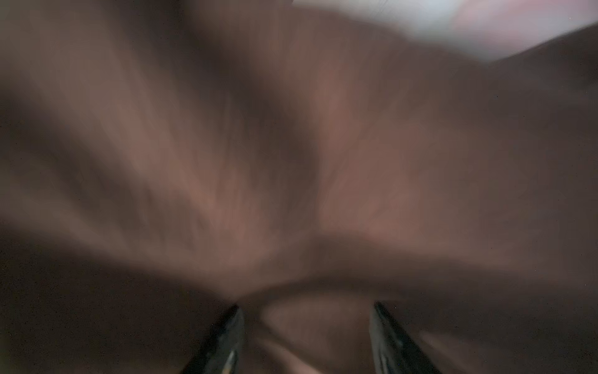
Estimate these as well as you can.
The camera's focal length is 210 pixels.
Prompt: How far is the spot at column 242, row 304 located from the spot at column 220, row 343?
[A] 36 mm [B] 55 mm
Response: A

Prompt: i need the depth for the spot at column 242, row 304
[A] 32 mm [B] 106 mm [C] 58 mm [D] 194 mm
Response: B

Prompt: I want to know how far the spot at column 236, row 332 is from the camera.
[A] 84 mm [B] 18 mm [C] 38 mm [D] 183 mm
Response: A

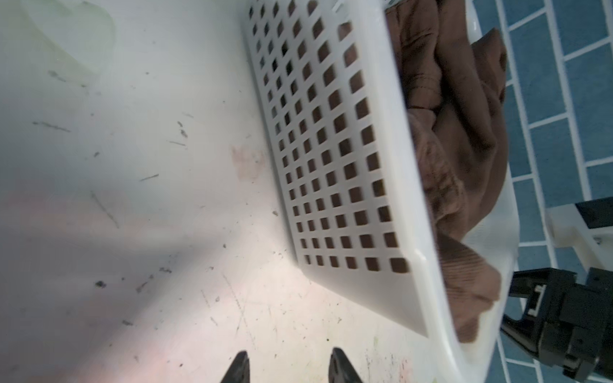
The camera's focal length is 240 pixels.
Prompt: How far is the spot at column 414, row 177 located from the spot at column 205, row 11?
[A] 161 mm [B] 77 mm
Response: A

Prompt: i need the depth for the spot at column 384, row 360
[A] 450 mm [B] 249 mm
Response: B

Prompt: I want to know how far the spot at column 205, row 11 is from the camera.
[A] 103 mm [B] 162 mm
Response: B

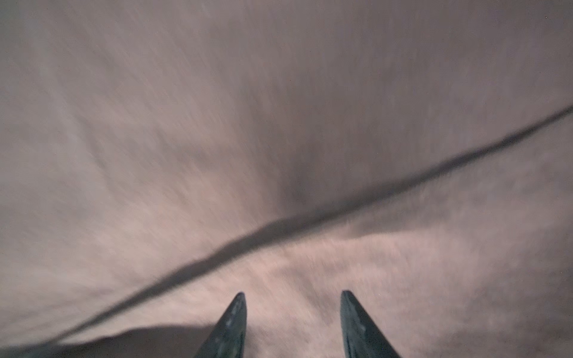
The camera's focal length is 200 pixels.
Prompt: How far is the spot at column 97, row 143 located from the spot at column 267, row 327?
[A] 732 mm [B] 345 mm [C] 162 mm
Response: C

Prompt: i need the depth for the spot at column 54, row 67
[A] 51 mm [B] 23 mm [C] 113 mm [D] 11 mm
Response: C

Prompt: I want to know how far the spot at column 52, row 17 is from the camera.
[A] 51 mm [B] 107 mm
Response: B

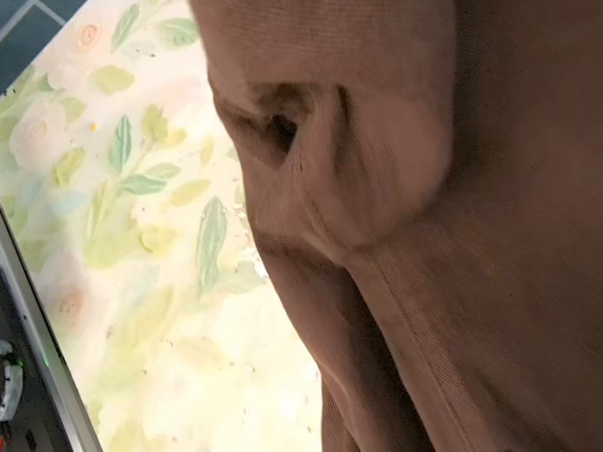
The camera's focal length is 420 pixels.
Prompt: How far is the spot at column 133, row 377 located from the spot at column 237, row 439?
[A] 91 mm [B] 46 mm
Response: A

Prompt: i need the depth for the spot at column 237, row 439
[A] 131 mm [B] 261 mm
Response: B

Prompt: I want to know how far the spot at column 371, row 249 is from the camera.
[A] 69 mm [B] 141 mm [C] 579 mm [D] 286 mm
Response: B

